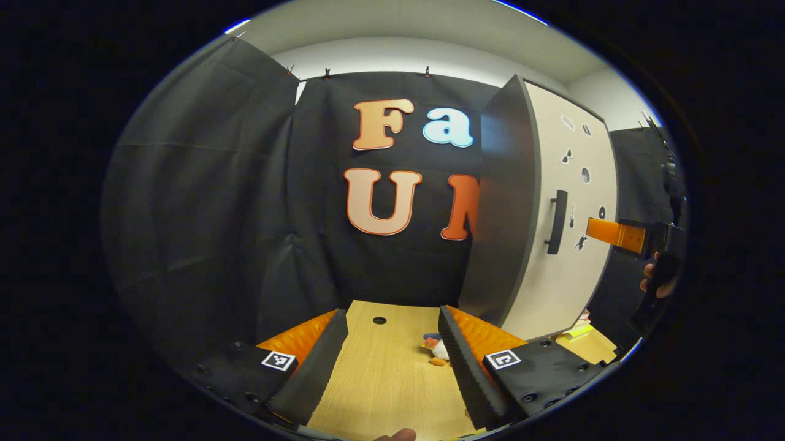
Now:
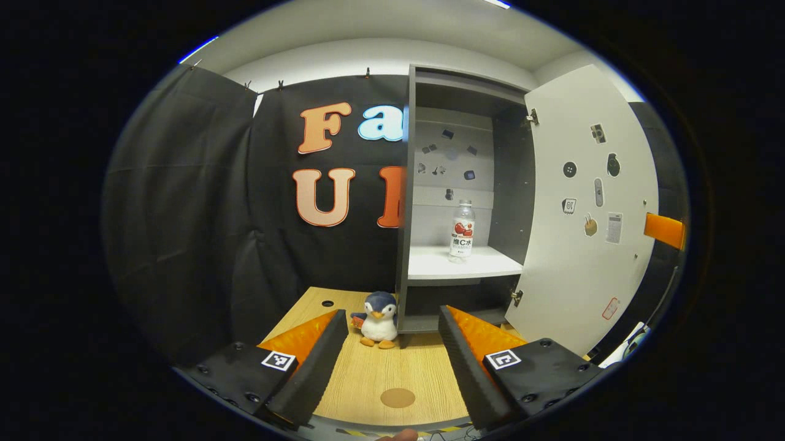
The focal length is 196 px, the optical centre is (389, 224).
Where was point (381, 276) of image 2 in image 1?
[441, 292]
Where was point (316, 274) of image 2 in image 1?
[361, 287]
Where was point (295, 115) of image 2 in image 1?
[347, 106]
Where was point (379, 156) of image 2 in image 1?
[446, 162]
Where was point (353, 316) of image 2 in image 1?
[427, 337]
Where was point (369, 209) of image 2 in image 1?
[433, 219]
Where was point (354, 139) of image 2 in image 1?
[419, 141]
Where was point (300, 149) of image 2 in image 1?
[356, 145]
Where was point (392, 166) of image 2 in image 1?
[462, 174]
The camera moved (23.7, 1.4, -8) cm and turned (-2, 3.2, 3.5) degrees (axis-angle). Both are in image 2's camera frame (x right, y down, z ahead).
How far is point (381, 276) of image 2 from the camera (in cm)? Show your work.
Match in image 1: (441, 292)
Lens distortion: too large to triangulate
Depth ≈ 96.0 cm
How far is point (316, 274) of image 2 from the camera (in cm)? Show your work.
Match in image 1: (361, 287)
Lens distortion: too large to triangulate
Depth ≈ 97.5 cm
